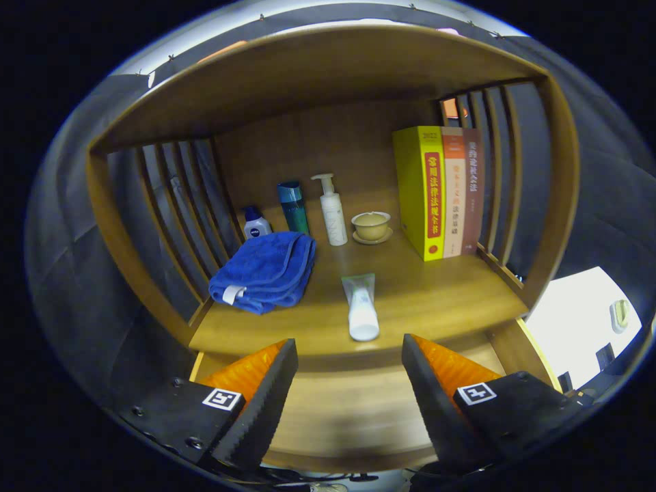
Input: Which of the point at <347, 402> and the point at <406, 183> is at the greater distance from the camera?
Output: the point at <406, 183>
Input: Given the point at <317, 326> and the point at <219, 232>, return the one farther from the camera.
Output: the point at <219, 232>
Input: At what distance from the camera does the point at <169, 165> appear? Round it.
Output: 31 cm
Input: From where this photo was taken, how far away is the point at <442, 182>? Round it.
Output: 31 cm
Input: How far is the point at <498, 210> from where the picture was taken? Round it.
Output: 29 cm
